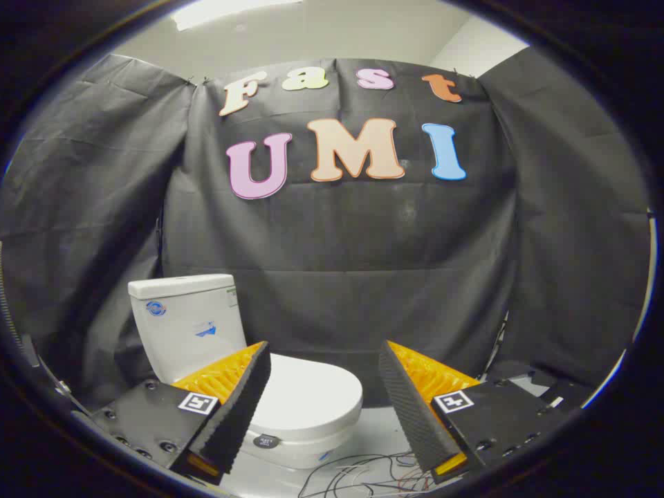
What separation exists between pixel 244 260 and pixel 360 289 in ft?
1.494

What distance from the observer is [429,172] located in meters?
0.758

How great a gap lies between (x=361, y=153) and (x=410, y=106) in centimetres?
38.9

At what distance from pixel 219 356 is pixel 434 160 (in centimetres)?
109.1

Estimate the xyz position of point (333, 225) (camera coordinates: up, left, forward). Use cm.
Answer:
(9.7, -0.6, 79.8)

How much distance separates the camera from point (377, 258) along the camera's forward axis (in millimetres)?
800

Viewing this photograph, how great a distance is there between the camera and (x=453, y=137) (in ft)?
2.440

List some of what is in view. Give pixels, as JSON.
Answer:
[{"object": "lid", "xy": [308, 395]}, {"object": "small dark round sticker", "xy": [265, 441]}]

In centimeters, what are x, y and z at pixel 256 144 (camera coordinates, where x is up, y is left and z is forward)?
(49.8, 30.9, 80.2)

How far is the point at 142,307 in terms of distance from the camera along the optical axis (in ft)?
1.140

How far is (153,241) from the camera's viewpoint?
30.06 inches

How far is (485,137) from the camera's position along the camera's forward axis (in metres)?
0.733

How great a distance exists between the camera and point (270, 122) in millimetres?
783

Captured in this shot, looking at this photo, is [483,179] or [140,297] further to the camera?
[483,179]

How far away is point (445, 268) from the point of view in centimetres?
78.9

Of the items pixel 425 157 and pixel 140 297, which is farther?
pixel 425 157

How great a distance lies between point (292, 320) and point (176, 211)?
2.430 ft
